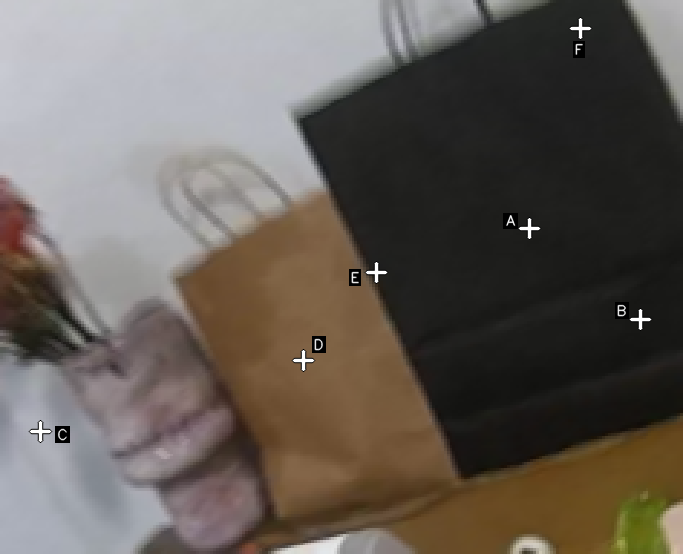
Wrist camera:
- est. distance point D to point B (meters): 0.287
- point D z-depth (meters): 0.609
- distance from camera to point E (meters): 0.523
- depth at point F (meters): 0.422
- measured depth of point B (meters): 0.459
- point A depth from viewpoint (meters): 0.472
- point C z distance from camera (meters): 0.855
